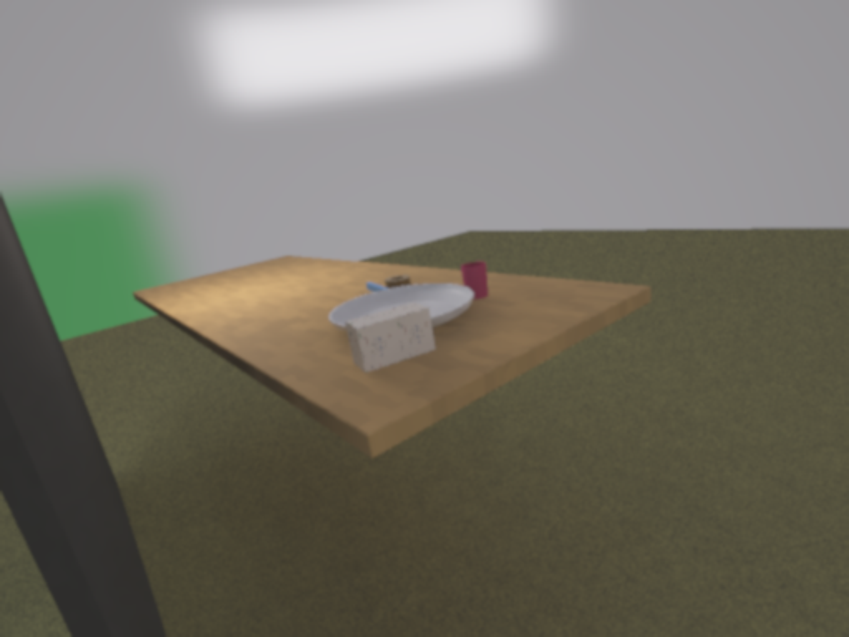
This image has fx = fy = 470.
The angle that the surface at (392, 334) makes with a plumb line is 0°.
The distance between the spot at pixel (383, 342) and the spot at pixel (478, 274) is 0.317 meters.
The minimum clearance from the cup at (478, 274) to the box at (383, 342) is 0.220 meters.
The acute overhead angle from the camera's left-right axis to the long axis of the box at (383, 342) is 28°.
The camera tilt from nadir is 73°.
